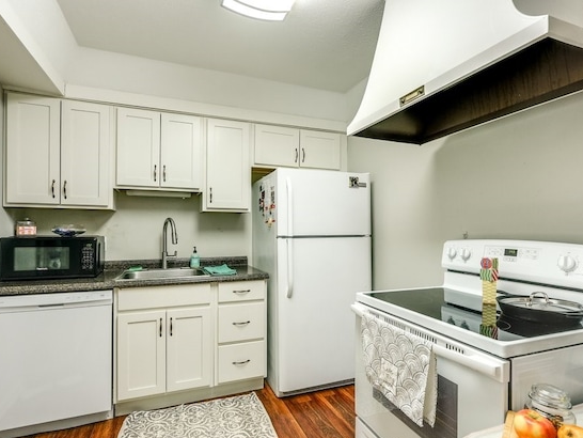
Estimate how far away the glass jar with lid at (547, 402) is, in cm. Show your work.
Edge pixels: (528, 392), (576, 421)
Real size ≈ 13.7 cm
Size in the image = √((576 − 528)² + (421 − 392)²) = 56 px
Focal length ≈ 310 px
Distance from the camera = focal length × real size / size in the image = 310 × 13.7 / 56 = 75.8 cm
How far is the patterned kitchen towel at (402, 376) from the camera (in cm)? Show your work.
Edge pixels: (361, 311), (433, 426)
Real size ≈ 47.0 cm
Size in the image = √((433 − 361)² + (426 − 311)²) = 136 px
Distance from the camera = focal length × real size / size in the image = 310 × 47.0 / 136 = 107.1 cm
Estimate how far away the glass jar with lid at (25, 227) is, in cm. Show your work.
Edge pixels: (14, 227), (36, 227)
Real size ≈ 15.6 cm
Size in the image = 36 − 14 = 22 px
Distance from the camera = focal length × real size / size in the image = 310 × 15.6 / 22 = 219.8 cm
